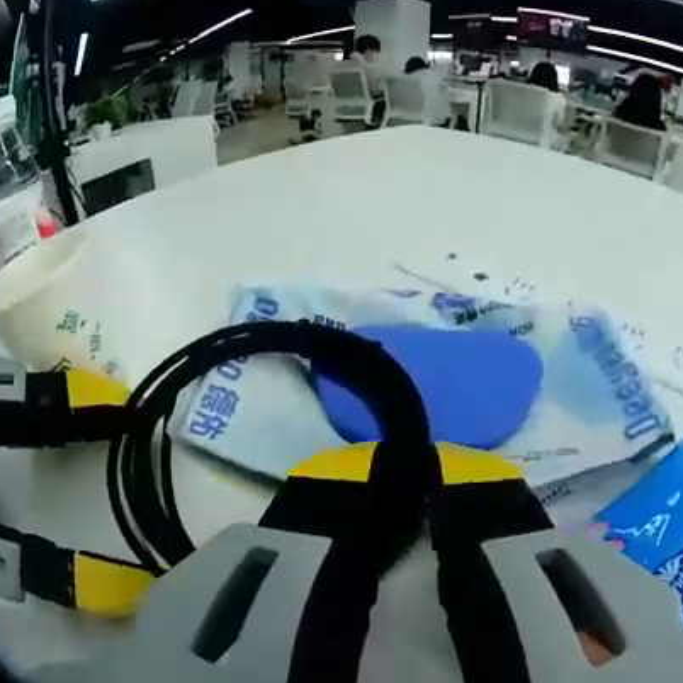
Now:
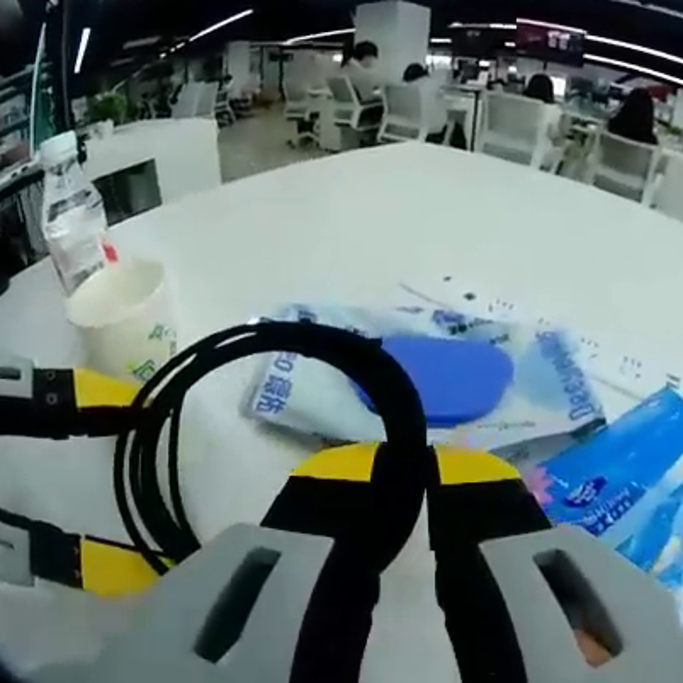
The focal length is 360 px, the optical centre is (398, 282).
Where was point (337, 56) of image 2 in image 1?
[338, 54]
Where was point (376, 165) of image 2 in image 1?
[375, 147]
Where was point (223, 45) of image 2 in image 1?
[223, 46]
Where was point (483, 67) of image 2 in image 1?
[485, 58]
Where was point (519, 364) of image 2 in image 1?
[549, 362]
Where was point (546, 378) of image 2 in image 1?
[588, 379]
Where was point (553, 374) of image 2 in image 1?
[597, 374]
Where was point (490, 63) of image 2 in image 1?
[492, 57]
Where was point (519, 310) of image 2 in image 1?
[541, 290]
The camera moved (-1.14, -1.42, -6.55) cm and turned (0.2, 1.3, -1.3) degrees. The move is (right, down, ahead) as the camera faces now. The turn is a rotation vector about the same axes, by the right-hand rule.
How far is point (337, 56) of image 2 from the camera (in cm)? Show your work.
Match in image 1: (338, 54)
Lens distortion: too large to triangulate
Depth by eye ~ 441.7 cm
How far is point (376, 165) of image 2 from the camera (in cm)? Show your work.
Match in image 1: (375, 147)
Lens distortion: too large to triangulate
Depth by eye ~ 72.9 cm
